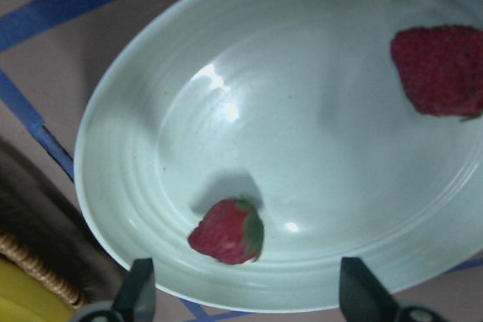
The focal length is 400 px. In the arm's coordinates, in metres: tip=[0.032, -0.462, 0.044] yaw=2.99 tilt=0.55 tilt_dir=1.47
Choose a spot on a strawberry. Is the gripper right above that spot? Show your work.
Strawberry: at (438, 59)
Going straight down, the gripper lands at: (241, 197)
Error right in the image ≈ 0.062 m
Error up in the image ≈ 0.075 m
Image right, in the arm's axes = (cos(yaw), sin(yaw)) = (cos(2.99), sin(2.99)) = (-0.989, 0.151)
Image up, in the arm's axes = (-sin(yaw), cos(yaw)) = (-0.151, -0.989)
Move = error right × image right + error up × image up = 0.062 × (-0.989, 0.151) + 0.075 × (-0.151, -0.989) = (-0.073, -0.065) m
New position = tip + move = (0.032, -0.462) + (-0.073, -0.065) = (-0.041, -0.527) m
Length of the move = √((-0.073)² + (-0.065)²) = 0.098 m
Lined up (within 0.02 m)? 0.098 ≥ 0.02, so no
